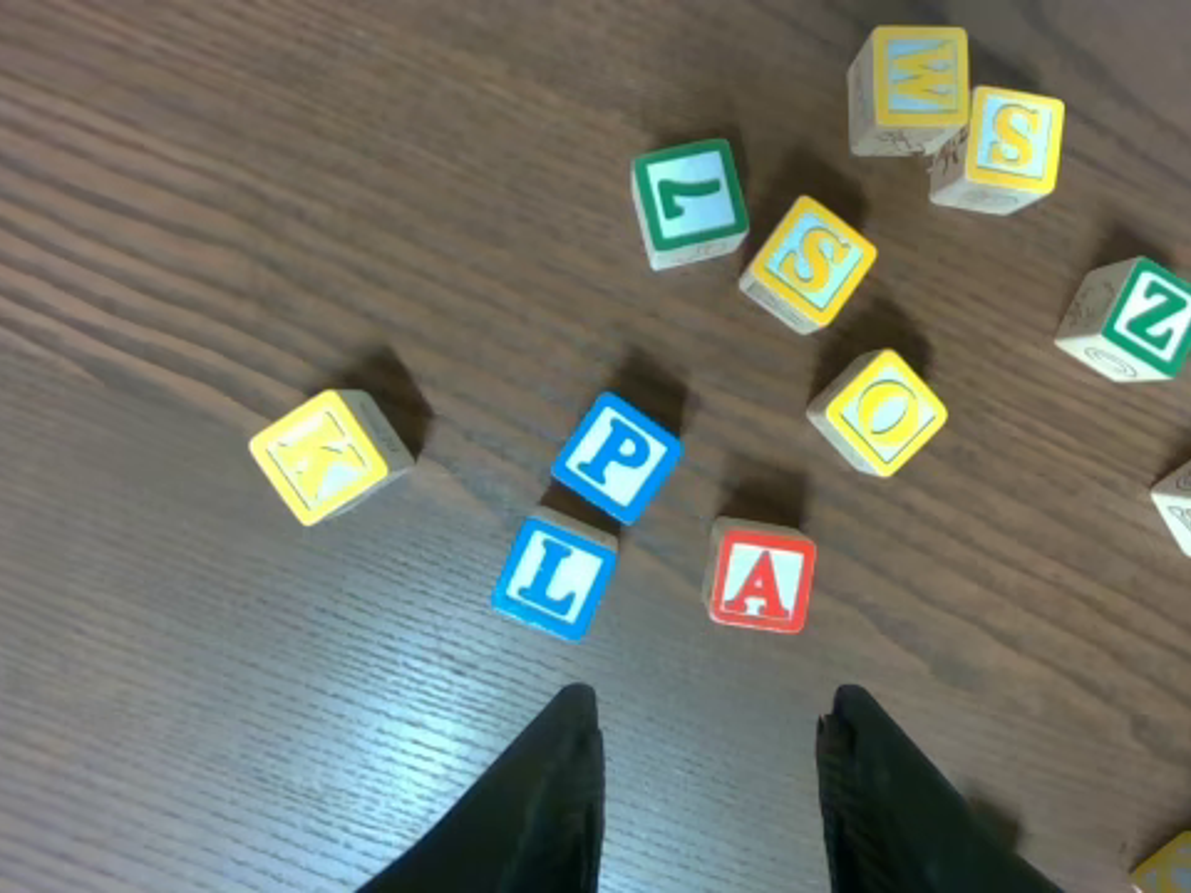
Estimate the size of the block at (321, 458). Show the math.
Real span ≈ 3.7 cm
Opposite edges: (277, 488), (384, 417)
Span in the image = √((384 − 277)² + (488 − 417)²) = 128 px
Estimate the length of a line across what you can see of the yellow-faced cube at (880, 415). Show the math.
Real span ≈ 3.3 cm
Opposite edges: (843, 376), (914, 452)
Span in the image = √((914 − 843)² + (452 − 376)²) = 104 px
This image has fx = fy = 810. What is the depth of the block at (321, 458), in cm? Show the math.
Distance from the camera = focal length × real span / span in the image = 810 × 3.7 / 128 = 23.4 cm
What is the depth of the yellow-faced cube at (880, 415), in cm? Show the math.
Distance from the camera = focal length × real span / span in the image = 810 × 3.3 / 104 = 25.7 cm
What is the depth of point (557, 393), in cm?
26.9
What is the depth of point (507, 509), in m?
0.270
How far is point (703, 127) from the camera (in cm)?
27.0
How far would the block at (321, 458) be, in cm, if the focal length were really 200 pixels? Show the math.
Distance from the camera = focal length × real span / span in the image = 200 × 3.7 / 128 = 5.8 cm
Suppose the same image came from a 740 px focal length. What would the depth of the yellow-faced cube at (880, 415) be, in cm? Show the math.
Distance from the camera = focal length × real span / span in the image = 740 × 3.3 / 104 = 23.5 cm
